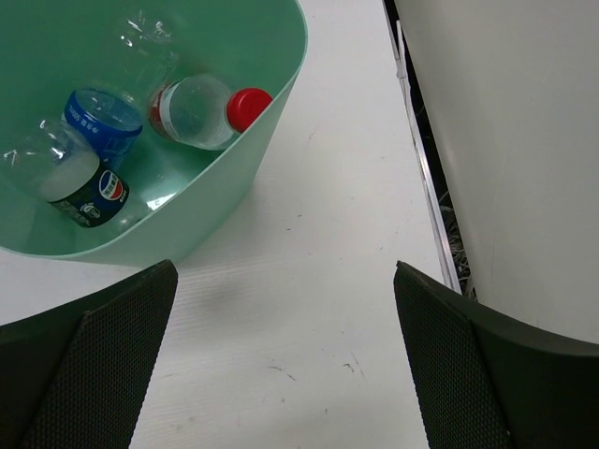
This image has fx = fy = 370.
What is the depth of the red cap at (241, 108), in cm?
23.6
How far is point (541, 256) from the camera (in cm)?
40.8
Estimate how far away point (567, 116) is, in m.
0.352
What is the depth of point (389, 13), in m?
0.565
